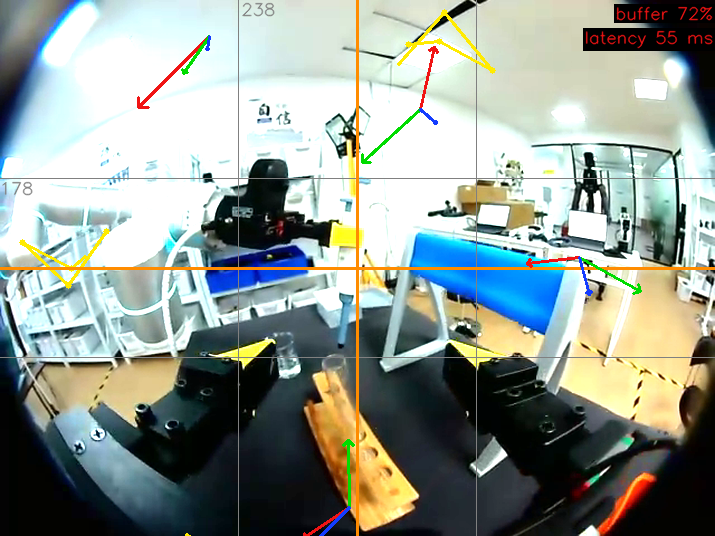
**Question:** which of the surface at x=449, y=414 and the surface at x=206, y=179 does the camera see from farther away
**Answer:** The surface at x=206, y=179

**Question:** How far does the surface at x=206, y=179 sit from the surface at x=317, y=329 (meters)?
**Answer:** Approximately 1.809m

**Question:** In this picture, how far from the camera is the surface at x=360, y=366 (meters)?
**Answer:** Approximately 0.460m

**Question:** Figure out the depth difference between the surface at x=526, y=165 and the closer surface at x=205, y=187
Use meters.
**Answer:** Approximately 3.816m

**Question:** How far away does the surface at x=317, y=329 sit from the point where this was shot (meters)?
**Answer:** Approximately 0.623m

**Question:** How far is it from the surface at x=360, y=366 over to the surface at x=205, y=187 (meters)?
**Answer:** Approximately 0.435m

